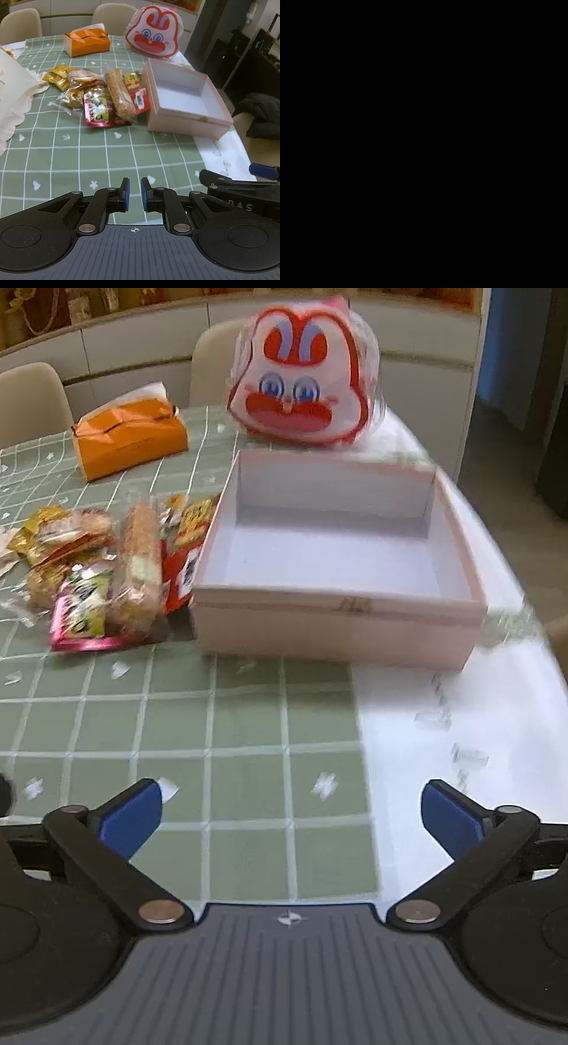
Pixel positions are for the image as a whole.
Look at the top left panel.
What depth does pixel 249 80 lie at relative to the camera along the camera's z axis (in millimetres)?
1718

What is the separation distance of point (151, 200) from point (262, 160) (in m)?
0.691

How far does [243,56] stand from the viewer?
5.678 ft

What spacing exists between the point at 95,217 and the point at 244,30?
2.663m

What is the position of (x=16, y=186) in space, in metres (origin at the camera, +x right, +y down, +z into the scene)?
(-0.207, 0.078, 0.205)

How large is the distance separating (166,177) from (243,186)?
17.8 centimetres

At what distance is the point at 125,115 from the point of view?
0.308 m

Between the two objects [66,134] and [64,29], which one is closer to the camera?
[66,134]

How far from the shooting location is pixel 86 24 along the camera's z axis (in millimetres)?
1024

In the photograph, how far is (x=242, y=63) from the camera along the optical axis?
1.786 metres

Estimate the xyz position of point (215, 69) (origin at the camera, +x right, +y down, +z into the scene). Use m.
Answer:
(1.095, -1.016, 1.989)

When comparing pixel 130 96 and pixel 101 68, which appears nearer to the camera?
pixel 130 96

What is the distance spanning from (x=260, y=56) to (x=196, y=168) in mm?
2173

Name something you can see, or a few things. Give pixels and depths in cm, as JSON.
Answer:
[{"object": "black jacket", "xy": [271, 120], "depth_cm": 50.9}, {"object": "long biscuit pack", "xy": [118, 94], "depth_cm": 32.0}, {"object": "red-and-white rabbit bag", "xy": [153, 36], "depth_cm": 49.9}, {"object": "orange tissue box", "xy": [87, 42], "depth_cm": 44.5}, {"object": "empty pink box", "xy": [185, 101], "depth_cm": 43.8}, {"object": "pink packet", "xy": [96, 110], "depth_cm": 31.3}]

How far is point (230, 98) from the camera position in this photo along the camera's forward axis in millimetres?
2110

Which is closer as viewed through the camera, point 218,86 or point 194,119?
point 194,119

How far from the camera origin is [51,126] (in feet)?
0.953

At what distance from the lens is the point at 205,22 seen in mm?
2286
